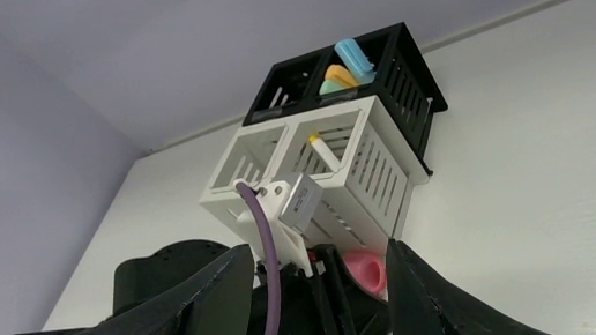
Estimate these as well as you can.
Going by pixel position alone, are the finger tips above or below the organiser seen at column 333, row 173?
below
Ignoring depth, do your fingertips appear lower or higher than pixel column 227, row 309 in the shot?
higher
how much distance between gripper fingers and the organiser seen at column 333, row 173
9.3 inches
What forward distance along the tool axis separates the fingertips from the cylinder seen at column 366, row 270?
5.5 inches
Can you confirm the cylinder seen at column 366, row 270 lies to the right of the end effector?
yes
